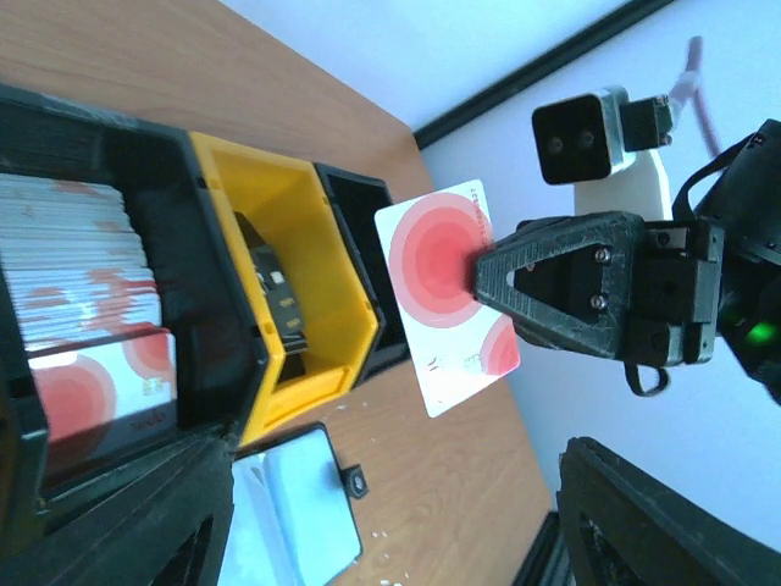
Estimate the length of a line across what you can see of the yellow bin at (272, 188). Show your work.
Physical span ≈ 18.1 cm
Opposite edges: (271, 154), (313, 407)
Span in pixels = sqrt((313 - 271)^2 + (407 - 154)^2) = 256 px
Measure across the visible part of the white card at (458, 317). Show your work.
Physical span ≈ 8.4 cm
Opposite edges: (426, 195), (478, 390)
Span in pixels = sqrt((478 - 426)^2 + (390 - 195)^2) = 202 px
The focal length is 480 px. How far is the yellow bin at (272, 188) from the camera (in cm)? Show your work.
Distance = focal length * physical span / span in pixels = 480 * 18.1 / 256 = 33.9 cm
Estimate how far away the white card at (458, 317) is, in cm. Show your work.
Distance = focal length * physical span / span in pixels = 480 * 8.4 / 202 = 20.0 cm
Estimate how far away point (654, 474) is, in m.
0.741
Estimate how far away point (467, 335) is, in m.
0.196
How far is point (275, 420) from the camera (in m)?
0.300
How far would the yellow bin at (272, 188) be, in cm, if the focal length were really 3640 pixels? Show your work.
Distance = focal length * physical span / span in pixels = 3640 * 18.1 / 256 = 257.4 cm
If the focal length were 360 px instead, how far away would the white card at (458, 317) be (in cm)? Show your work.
Distance = focal length * physical span / span in pixels = 360 * 8.4 / 202 = 15.0 cm
